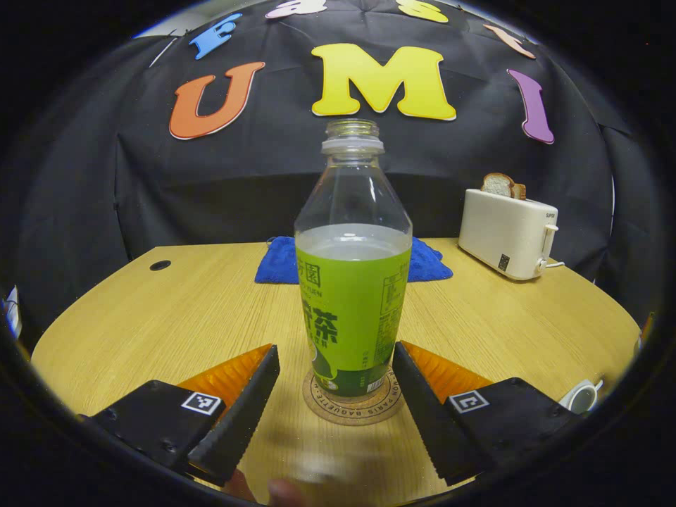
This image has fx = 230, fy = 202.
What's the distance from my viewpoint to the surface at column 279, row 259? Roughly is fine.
Maybe 407 mm.
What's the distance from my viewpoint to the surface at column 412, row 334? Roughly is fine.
Maybe 213 mm.
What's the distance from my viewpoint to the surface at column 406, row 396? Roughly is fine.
Maybe 101 mm.
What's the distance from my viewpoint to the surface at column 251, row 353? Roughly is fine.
Maybe 122 mm.
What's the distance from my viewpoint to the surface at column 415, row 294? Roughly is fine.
Maybe 291 mm.
